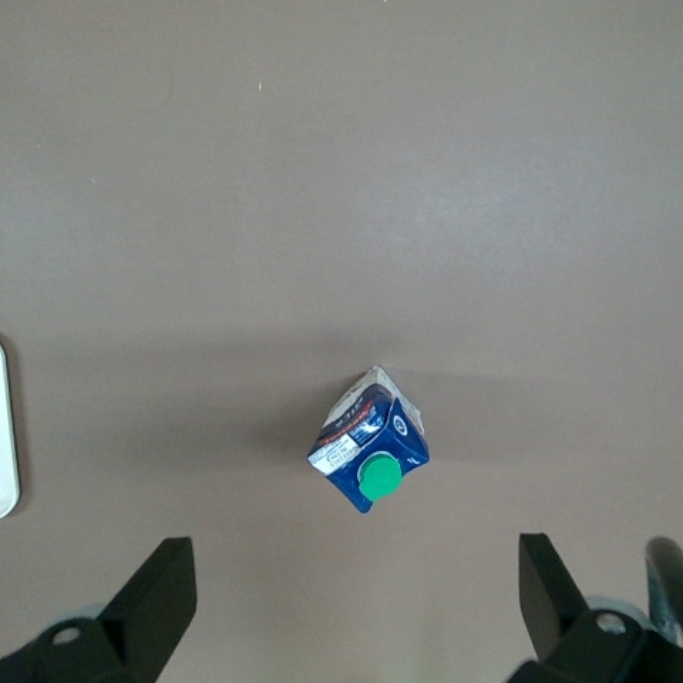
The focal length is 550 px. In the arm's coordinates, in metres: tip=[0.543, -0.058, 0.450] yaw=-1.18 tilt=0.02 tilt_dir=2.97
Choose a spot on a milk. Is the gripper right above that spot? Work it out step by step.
Milk: pixel (369, 446)
Where the gripper would land: (383, 344)
Offset right in the picture ~ -0.008 m
Offset up in the picture ~ -0.053 m
Picture right, in the arm's axes = (cos(yaw), sin(yaw)) = (cos(-1.18), sin(-1.18)) = (0.381, -0.925)
Picture up, in the arm's axes = (-sin(yaw), cos(yaw)) = (0.925, 0.381)
Move = offset right * picture right + offset up * picture up = -0.008 * (0.381, -0.925) + (-0.053) * (0.925, 0.381) = (-0.052, -0.013) m
Goal = tip + move = (0.543, -0.058) + (-0.052, -0.013) = (0.491, -0.071) m
Length of the move = sqrt((-0.052)**2 + (-0.013)**2) = 0.054 m
Lined up (within 0.02 m)? 0.054 >= 0.02, so no
